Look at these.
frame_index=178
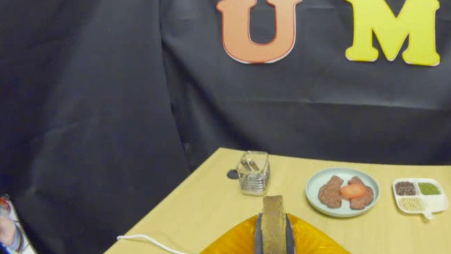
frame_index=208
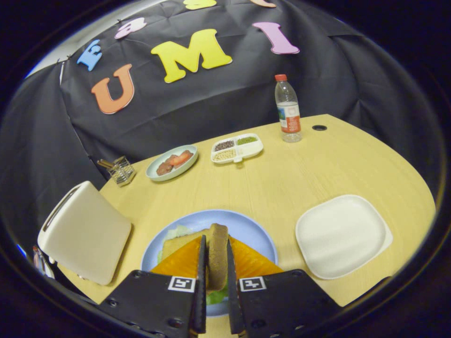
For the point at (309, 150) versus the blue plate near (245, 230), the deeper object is the point at (309, 150).
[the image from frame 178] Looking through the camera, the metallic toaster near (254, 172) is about 55.3 cm away.
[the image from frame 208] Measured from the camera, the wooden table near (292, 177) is 30.3 cm away.
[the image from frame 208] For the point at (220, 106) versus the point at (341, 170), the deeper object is the point at (220, 106).
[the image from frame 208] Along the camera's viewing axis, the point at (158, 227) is 27.2 cm out.
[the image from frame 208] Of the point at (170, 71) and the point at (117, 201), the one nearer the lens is the point at (117, 201).
